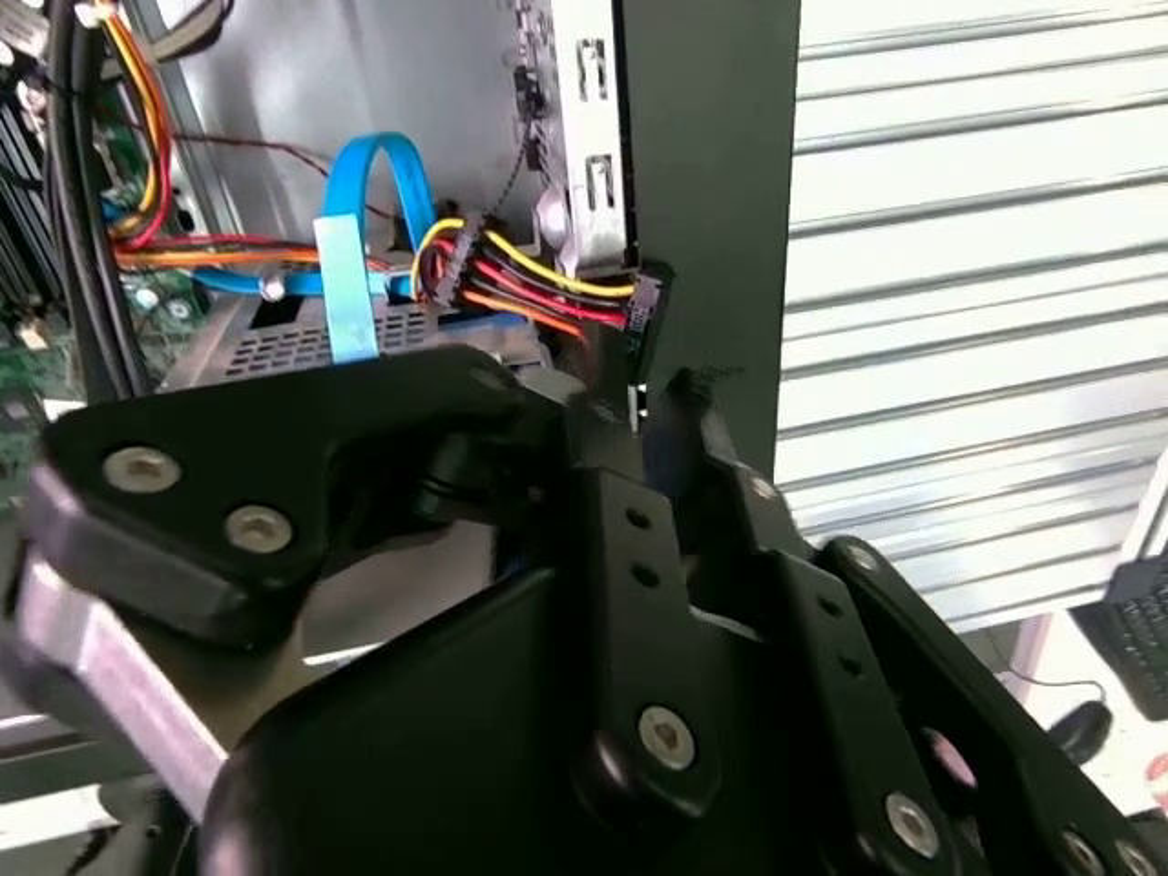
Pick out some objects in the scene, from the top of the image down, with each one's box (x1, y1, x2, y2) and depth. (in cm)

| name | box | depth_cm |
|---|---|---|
| white roller shutter | [776, 0, 1168, 630] | 42.6 |
| black cable | [46, 0, 131, 398] | 21.8 |
| black cable | [71, 27, 151, 396] | 19.4 |
| black cable | [42, 153, 119, 403] | 23.6 |
| multicolored power cable | [411, 219, 633, 338] | 16.9 |
| black cable | [418, 246, 440, 299] | 20.4 |
| green circuit board | [0, 272, 204, 513] | 30.0 |
| black keyboard | [1071, 575, 1168, 721] | 68.9 |

